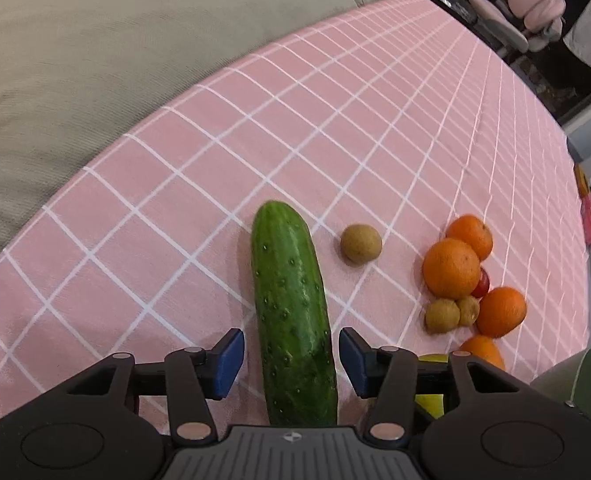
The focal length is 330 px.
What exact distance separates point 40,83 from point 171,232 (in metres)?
0.184

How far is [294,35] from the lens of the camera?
0.315m

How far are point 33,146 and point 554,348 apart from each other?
1.795ft

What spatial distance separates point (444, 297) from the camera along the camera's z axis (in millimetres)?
216

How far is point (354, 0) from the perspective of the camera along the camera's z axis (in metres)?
0.501

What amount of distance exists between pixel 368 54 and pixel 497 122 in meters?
0.257

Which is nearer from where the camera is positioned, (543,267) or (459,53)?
(543,267)

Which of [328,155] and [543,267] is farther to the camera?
[543,267]

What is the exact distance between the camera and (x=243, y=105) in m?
0.240

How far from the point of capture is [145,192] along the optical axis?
7.19 inches

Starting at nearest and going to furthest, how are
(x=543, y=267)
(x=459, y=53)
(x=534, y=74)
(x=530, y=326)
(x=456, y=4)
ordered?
(x=530, y=326), (x=543, y=267), (x=459, y=53), (x=456, y=4), (x=534, y=74)

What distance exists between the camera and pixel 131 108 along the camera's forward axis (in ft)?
0.707

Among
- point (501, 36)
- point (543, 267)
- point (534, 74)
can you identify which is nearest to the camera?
point (543, 267)

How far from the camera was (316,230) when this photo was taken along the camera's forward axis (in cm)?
21.7

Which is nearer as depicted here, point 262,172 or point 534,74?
point 262,172

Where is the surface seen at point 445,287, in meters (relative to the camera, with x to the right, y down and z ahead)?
(0.105, 0.032, 0.212)

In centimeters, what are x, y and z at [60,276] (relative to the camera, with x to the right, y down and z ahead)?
(-12.7, 1.8, 14.4)

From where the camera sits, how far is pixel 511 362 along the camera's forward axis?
24.5 centimetres

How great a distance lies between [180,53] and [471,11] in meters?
2.551

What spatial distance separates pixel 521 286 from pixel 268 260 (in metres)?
0.292

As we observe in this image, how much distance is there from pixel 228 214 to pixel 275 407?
0.115m

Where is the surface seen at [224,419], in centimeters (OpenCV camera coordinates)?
(-3.7, 9.2, 14.9)

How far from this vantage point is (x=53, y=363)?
12.5 centimetres
